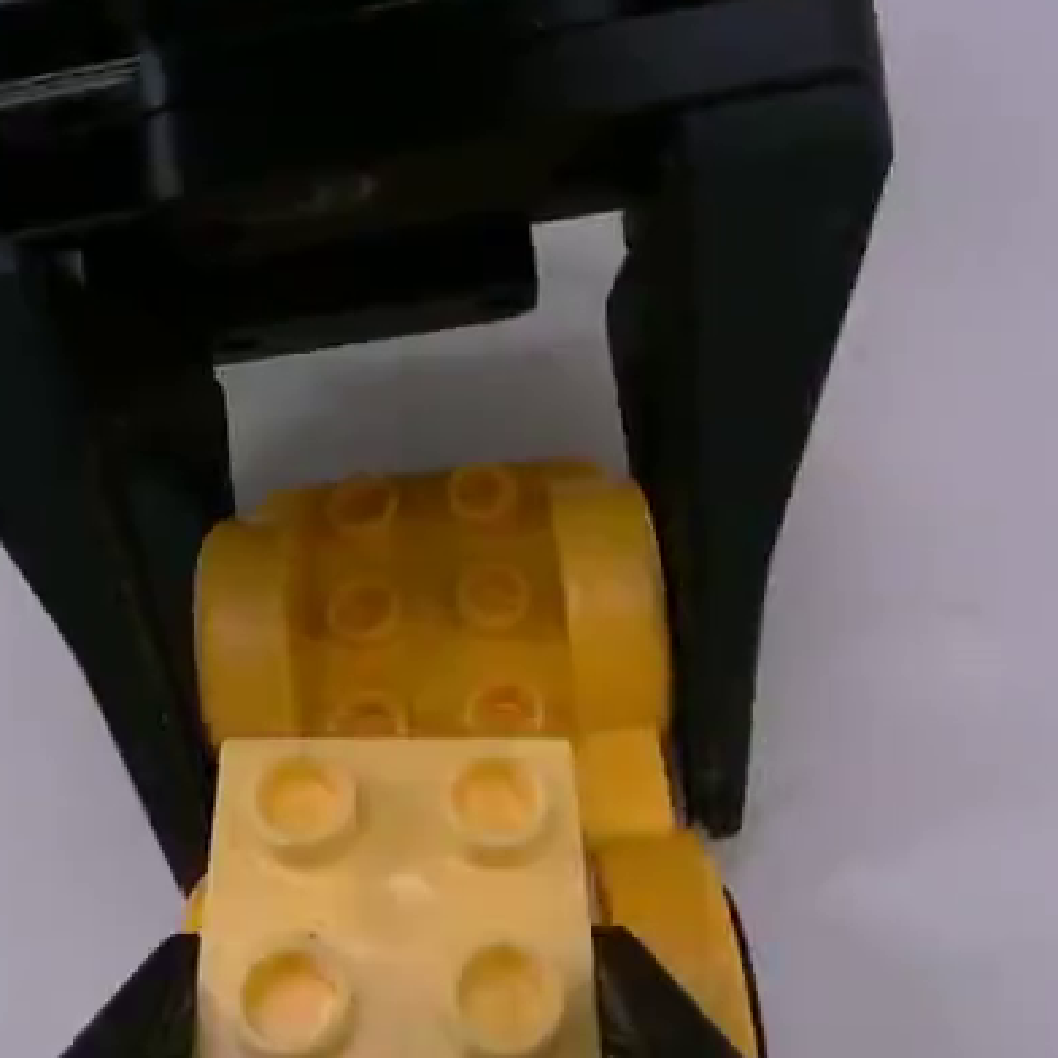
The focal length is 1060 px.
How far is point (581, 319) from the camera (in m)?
0.191
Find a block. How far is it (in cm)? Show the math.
Location: (400, 1035)
Opposite edges: (201, 987), (592, 987)
Span in pixels = 592 - 201 = 391 px
True span ≈ 3.1 cm
Depth = focal length * true span / span in pixels = 1060 * 3.1 / 391 = 8.4 cm
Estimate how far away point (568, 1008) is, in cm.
8.2
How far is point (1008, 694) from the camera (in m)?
0.142
